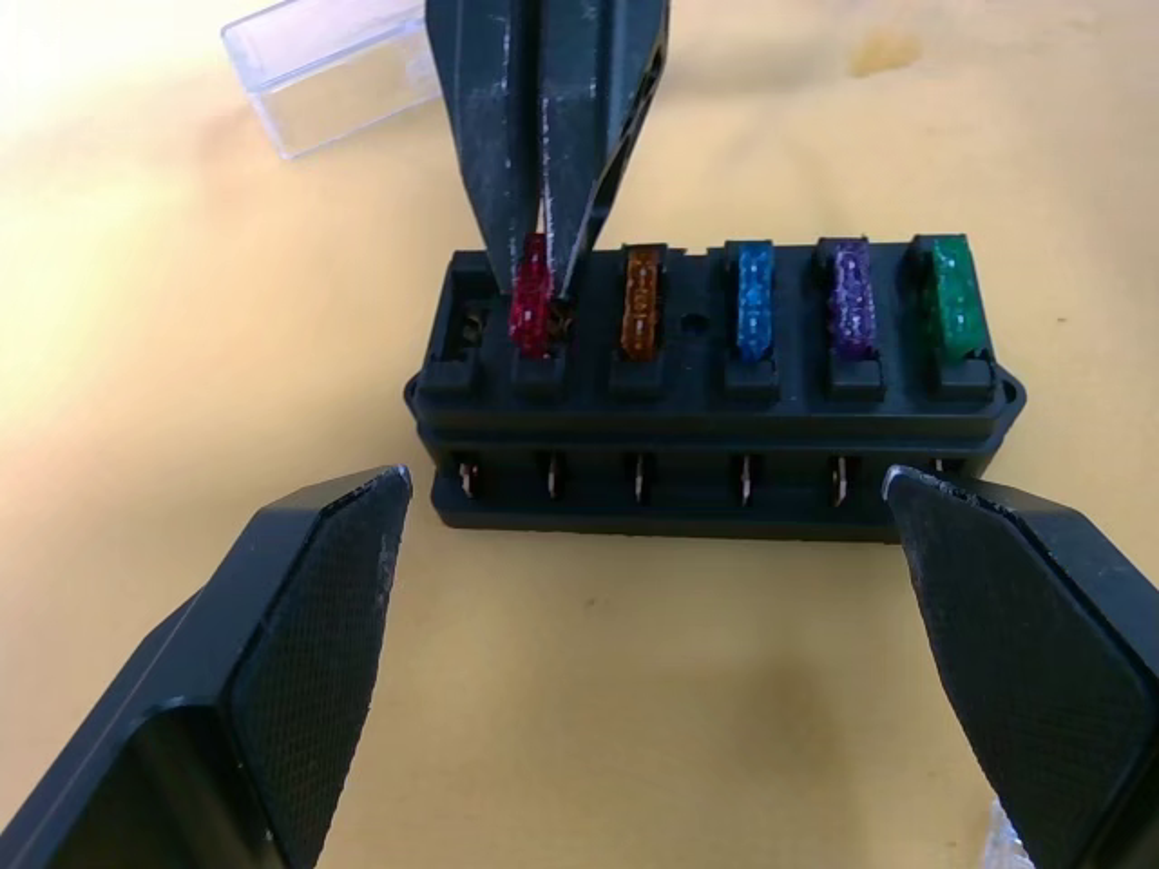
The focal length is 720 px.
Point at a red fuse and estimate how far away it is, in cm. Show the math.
Location: (529, 324)
Opposite edges: (528, 357), (532, 234)
Span in pixels = √((532 - 528)² + (357 - 234)²) = 123 px
Real span ≈ 2.1 cm
Depth = focal length · real span / span in pixels = 720 · 2.1 / 123 = 12.3 cm
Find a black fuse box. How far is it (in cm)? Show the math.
Location: (698, 442)
Opposite edges: (712, 249), (717, 535)
Span in pixels = √((717 - 712)² + (535 - 249)²) = 286 px
Real span ≈ 5.1 cm
Depth = focal length · real span / span in pixels = 720 · 5.1 / 286 = 12.8 cm
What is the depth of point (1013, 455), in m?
0.130
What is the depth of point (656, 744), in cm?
11.1
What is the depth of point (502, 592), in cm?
13.0
